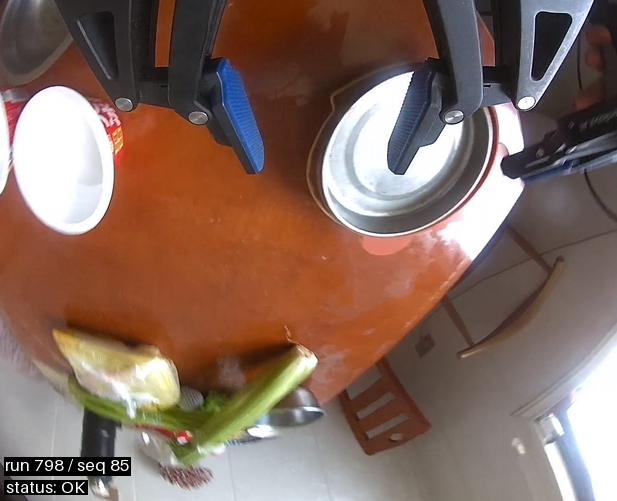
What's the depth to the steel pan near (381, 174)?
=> 17.8 centimeters
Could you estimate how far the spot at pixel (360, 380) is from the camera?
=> 123.2 centimeters
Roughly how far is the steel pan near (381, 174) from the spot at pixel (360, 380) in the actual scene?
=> 130.3 centimeters
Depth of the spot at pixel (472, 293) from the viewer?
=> 89.1 centimeters
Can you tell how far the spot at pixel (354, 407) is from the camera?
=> 106.1 centimeters
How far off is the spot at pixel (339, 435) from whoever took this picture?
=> 100.4 centimeters
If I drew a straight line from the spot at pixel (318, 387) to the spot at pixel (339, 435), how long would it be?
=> 78.2 centimeters
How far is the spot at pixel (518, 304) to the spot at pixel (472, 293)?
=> 21.5 centimeters
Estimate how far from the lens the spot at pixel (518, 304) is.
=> 69.5 centimeters
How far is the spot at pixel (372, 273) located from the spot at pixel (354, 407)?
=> 105.4 centimeters
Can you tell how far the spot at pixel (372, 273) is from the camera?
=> 29.4 centimeters
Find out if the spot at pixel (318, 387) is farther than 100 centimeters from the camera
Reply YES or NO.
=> NO
